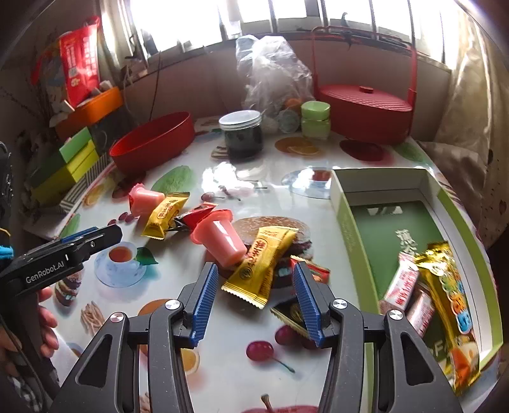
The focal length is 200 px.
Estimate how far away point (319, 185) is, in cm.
23.7
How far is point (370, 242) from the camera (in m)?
0.168
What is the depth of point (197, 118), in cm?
53.3
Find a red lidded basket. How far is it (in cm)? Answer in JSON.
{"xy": [363, 108], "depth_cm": 26.0}
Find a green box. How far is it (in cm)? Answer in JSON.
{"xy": [353, 222], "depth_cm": 14.6}
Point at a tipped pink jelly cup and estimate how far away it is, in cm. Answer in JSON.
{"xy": [221, 238], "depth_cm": 16.8}
